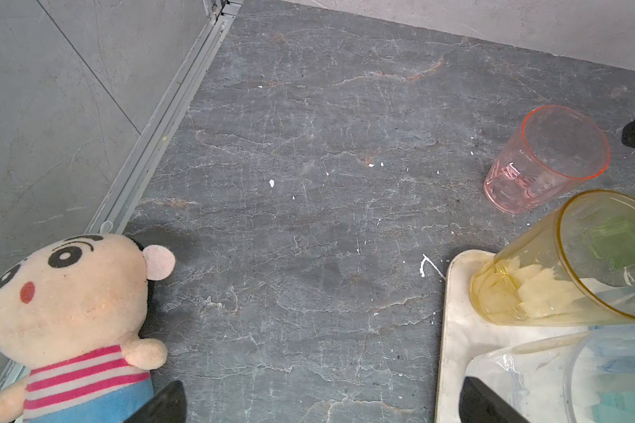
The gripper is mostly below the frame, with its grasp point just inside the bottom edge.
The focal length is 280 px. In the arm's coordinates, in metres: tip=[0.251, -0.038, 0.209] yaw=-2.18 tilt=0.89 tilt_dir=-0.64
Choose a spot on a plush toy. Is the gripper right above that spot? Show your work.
Plush toy: pixel (60, 315)
Where the gripper would land: (317, 384)
Offset right in the image ≈ -0.193 m
Offset up in the image ≈ 0.046 m
Image right, in the arm's axes = (cos(yaw), sin(yaw)) = (cos(-2.18), sin(-2.18)) = (-0.572, -0.820)
Image up, in the arm's axes = (-sin(yaw), cos(yaw)) = (0.820, -0.572)
Move = offset right × image right + offset up × image up = -0.193 × (-0.572, -0.820) + 0.046 × (0.820, -0.572) = (0.148, 0.132) m
Goal = tip + move = (0.251, -0.038) + (0.148, 0.132) = (0.399, 0.094) m
Length of the move = √(0.148² + 0.132²) = 0.198 m
Lined up (within 0.02 m)? 0.198 ≥ 0.02, so no
